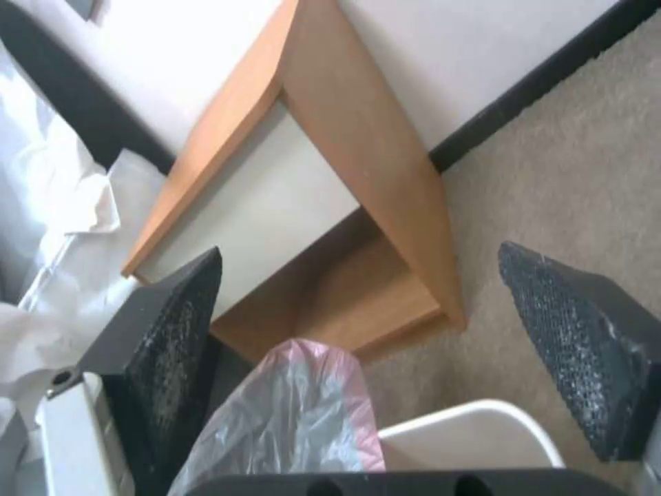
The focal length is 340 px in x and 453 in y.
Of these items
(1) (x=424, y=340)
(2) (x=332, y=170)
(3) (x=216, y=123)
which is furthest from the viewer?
(1) (x=424, y=340)

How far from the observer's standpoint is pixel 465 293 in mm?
611

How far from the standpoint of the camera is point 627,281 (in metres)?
0.45

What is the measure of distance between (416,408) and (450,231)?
0.926 ft

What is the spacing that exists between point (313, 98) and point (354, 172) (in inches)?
3.36

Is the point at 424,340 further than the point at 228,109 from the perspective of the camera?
Yes

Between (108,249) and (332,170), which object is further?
(108,249)

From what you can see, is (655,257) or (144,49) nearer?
(655,257)

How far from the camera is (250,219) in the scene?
1.545 ft

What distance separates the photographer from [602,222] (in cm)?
50.4

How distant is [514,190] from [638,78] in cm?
23.2

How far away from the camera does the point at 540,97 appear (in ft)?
2.26

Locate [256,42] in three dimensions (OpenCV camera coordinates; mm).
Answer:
(-143, -296, 635)

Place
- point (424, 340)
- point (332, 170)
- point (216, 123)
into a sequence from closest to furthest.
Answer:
point (332, 170) < point (216, 123) < point (424, 340)

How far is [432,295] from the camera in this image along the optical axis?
533 mm

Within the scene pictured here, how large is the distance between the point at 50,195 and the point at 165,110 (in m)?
0.26

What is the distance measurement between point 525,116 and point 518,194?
16.2 centimetres

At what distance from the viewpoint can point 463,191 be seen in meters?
0.73

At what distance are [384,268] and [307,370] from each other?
383mm

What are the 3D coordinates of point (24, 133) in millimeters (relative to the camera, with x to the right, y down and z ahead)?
(-580, -163, 624)

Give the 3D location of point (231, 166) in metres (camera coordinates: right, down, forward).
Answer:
(-0.126, -0.078, 0.422)

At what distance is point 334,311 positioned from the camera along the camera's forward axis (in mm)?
741

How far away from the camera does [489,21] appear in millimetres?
624
